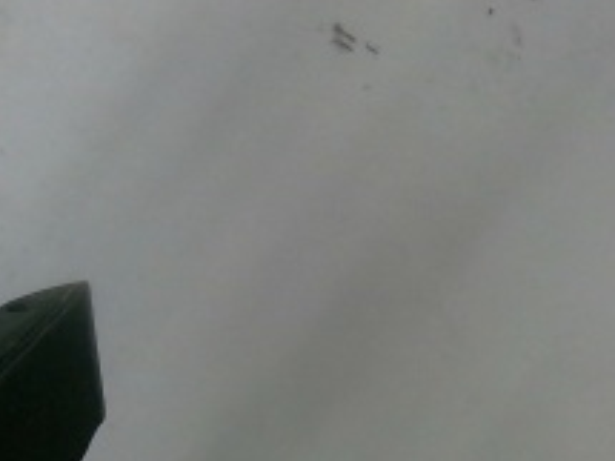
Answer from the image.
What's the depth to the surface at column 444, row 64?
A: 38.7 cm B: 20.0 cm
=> B
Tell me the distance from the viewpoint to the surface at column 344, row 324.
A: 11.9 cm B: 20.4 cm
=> B
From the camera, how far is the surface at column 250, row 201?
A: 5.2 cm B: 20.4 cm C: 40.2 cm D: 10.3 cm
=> B
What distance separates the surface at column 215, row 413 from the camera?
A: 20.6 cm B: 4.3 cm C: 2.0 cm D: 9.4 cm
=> A
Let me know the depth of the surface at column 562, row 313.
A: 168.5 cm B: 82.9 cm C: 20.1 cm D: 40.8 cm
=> C
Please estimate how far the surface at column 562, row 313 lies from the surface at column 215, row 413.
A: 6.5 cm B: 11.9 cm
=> B
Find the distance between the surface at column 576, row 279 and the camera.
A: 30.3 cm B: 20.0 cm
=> B
